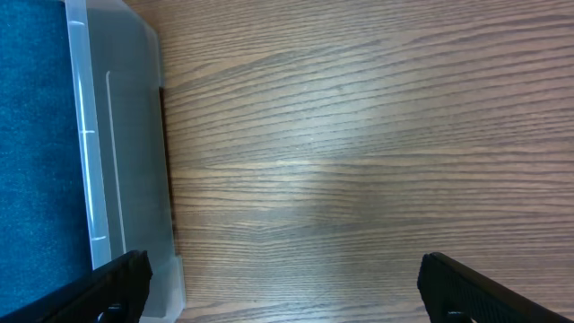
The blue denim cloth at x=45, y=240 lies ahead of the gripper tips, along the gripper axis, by 11 cm.
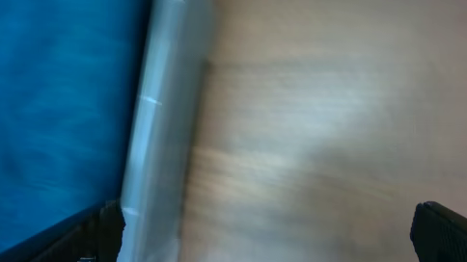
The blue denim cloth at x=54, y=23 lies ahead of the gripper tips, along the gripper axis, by 18 cm.
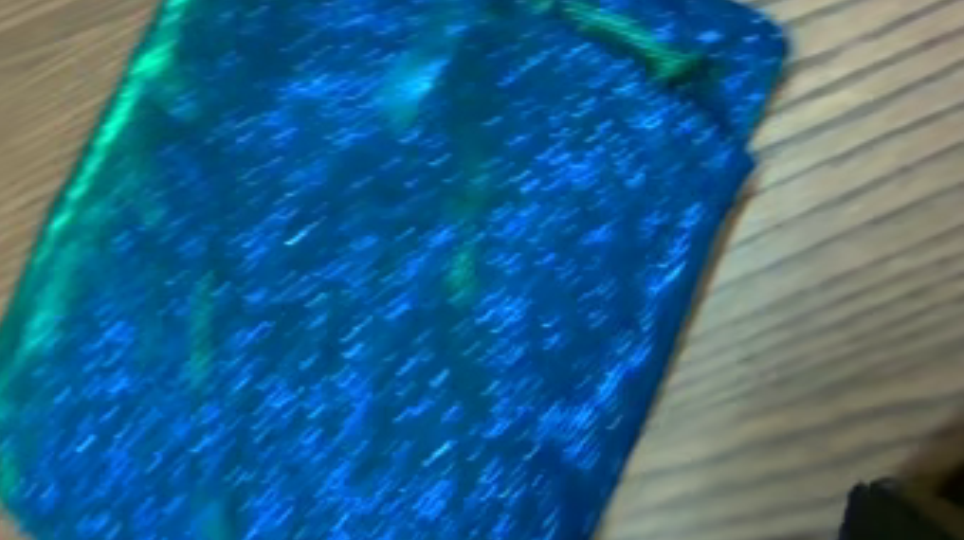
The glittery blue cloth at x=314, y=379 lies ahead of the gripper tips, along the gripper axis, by 16 cm.
